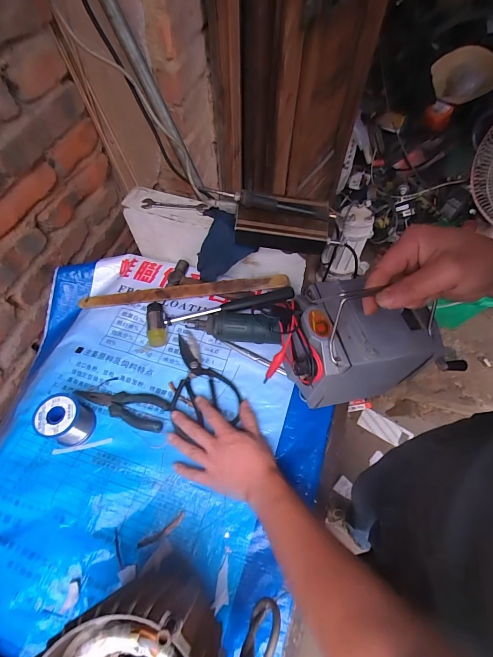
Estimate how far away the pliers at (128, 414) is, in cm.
52.8
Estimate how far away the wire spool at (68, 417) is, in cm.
49.5
